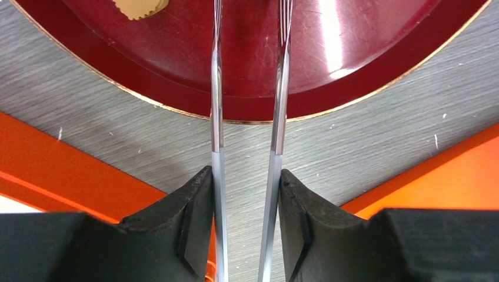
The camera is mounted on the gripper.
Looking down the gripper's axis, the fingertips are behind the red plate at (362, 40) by 0.08 m.
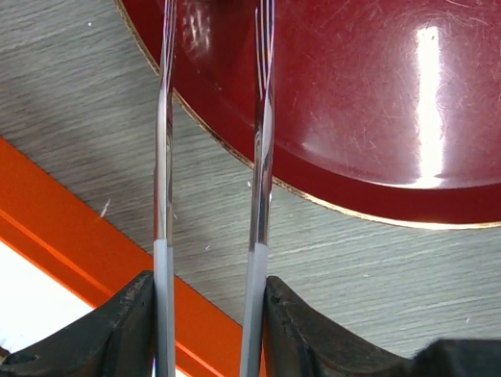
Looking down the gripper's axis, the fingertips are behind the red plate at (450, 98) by 0.08 m.
